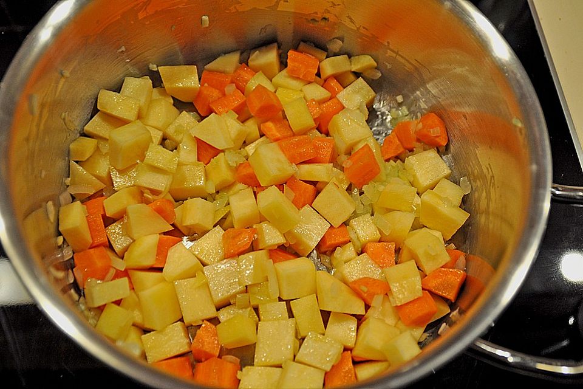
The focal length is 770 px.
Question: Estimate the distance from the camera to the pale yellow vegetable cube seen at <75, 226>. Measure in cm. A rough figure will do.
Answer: 29 centimetres.

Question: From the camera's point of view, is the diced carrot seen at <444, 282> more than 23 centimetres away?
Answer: Yep.

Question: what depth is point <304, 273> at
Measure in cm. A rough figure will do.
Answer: 29 centimetres.

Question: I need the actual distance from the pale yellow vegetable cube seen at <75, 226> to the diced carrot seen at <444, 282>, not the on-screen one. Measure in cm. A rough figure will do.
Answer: 14 centimetres.

